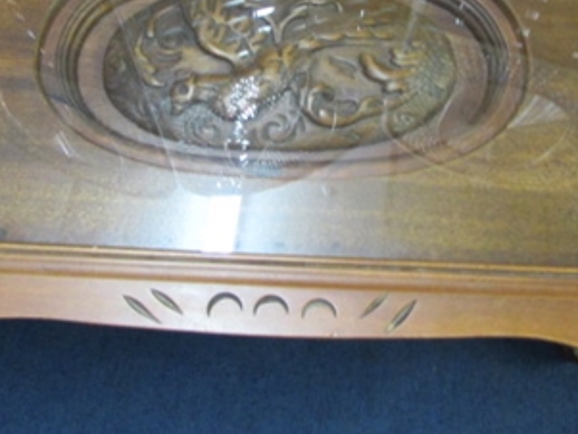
Is the distance from the camera to the oval carved medallion greater than the distance to the wooden table frame?

yes

what's the real distance the wooden coffee table at (289, 98) to the wooden table frame at (294, 283)
[m]

0.211 meters

depth from camera for pixel (41, 27)
[m]

1.132 meters

Between the oval carved medallion at (281, 58) and pixel (144, 54), what's the distance in m?

0.136 meters

